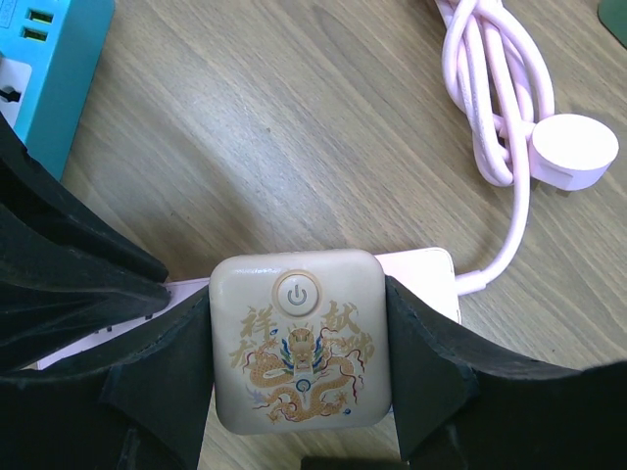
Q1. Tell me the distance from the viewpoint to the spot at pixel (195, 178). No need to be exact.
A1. ~212 mm.

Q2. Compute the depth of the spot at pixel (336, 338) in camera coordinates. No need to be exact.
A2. ~120 mm.

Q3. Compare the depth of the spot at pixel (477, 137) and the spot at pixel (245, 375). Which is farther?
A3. The spot at pixel (477, 137).

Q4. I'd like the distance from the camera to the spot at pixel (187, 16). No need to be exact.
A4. ~216 mm.

